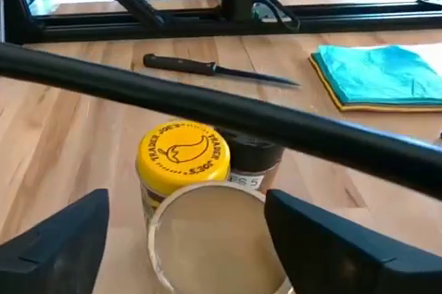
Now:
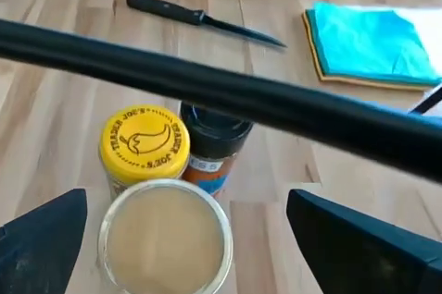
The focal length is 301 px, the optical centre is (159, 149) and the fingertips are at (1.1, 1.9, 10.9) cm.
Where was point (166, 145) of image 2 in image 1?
[206, 153]
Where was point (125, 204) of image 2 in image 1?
[171, 207]
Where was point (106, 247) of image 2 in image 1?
[155, 250]
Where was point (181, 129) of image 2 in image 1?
[218, 139]
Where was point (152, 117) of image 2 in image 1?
[188, 130]
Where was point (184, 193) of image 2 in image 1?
[230, 191]
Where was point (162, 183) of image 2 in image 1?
[207, 184]
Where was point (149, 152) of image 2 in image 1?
[190, 160]
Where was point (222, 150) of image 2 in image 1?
[262, 160]
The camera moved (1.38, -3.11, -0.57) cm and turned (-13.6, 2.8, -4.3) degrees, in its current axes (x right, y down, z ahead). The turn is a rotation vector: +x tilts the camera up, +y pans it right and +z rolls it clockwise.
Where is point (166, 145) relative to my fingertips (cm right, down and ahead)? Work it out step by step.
Same point in image 1: (206, 153)
Lens distortion: small
Without the rotation = (206, 153) rotated by (13.6, -2.8, 4.3) degrees = (194, 84)
Shift in y = 84 - 145 = -61 px
Pixels from centre = 84 - 149 = -65 px
Depth = (focal length × move down - pixels from centre × move ahead) / shift = (301 × (-3.11) - (-65) × (-0.57)) / (-61) = (-936.11 - 37.05) / (-61) = -973.16 / (-61) = 16.0 cm
Right of the camera = (x - centre x) × depth / focal length = (166 - 159) × 16.0 / 301 = 0.4 cm
Down from the camera = (y - centre y) × depth / focal length = (145 - 149) × 16.0 / 301 = -0.2 cm
Offset = (right, down, depth) - fingertips = (0.4, -0.2, 16.0) - (1.1, 1.9, 10.9) = (-0.7, -2.1, 5.1) cm
Between the fingers? no
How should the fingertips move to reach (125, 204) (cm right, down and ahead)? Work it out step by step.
Same point in image 1: (171, 207)
Lens distortion: small
Without the rotation = (171, 207) rotated by (13.6, -2.8, 4.3) degrees = (155, 135)
Shift in y = 135 - 204 = -69 px
Pixels from centre = 135 - 149 = -14 px
Depth = (focal length × move down - pixels from centre × move ahead) / shift = (301 × (-3.11) - (-14) × (-0.57)) / (-69) = (-936.11 - 7.98) / (-69) = -944.09 / (-69) = 13.7 cm
Right of the camera = (x - centre x) × depth / focal length = (125 - 159) × 13.7 / 301 = -1.5 cm
Down from the camera = (y - centre y) × depth / focal length = (204 - 149) × 13.7 / 301 = 2.5 cm
Offset = (right, down, depth) - fingertips = (-1.5, 2.5, 13.7) - (1.1, 1.9, 10.9) = (-2.6, 0.6, 2.8) cm
Between the fingers? no
